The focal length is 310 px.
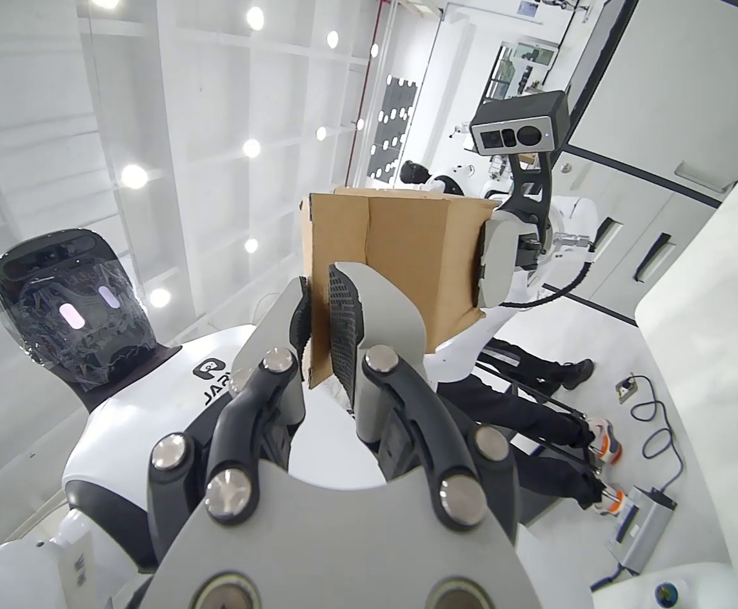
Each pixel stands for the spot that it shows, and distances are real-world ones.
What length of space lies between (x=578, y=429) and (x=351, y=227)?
1801mm

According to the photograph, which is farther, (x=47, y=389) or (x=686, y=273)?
(x=47, y=389)

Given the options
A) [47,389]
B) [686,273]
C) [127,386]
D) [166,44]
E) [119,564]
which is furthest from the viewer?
[47,389]

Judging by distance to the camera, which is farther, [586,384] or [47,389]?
[47,389]

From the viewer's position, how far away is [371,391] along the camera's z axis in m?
0.08

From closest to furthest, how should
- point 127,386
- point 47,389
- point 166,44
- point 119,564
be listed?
point 119,564 < point 127,386 < point 166,44 < point 47,389

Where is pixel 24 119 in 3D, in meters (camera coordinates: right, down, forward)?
(-3.118, -1.667, 2.354)

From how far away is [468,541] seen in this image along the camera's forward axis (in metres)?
0.06

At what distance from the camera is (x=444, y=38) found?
5445 mm

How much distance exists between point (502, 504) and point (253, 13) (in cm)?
528.1

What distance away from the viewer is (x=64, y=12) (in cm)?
223.1

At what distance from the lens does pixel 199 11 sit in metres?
3.03

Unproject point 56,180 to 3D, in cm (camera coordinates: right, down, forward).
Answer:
(-316.2, -124.2, 278.3)

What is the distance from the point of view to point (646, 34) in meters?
0.57

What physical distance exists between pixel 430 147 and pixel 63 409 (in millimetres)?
7327

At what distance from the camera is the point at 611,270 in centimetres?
88.1

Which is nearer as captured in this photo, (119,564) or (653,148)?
(119,564)

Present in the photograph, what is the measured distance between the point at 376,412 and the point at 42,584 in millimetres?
375

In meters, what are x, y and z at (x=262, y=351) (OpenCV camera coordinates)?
(-0.033, 0.015, 0.093)

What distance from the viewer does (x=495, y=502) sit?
2.58 inches

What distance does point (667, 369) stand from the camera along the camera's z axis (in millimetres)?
447

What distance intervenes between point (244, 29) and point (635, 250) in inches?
190.22

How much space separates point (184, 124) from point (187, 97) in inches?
12.23
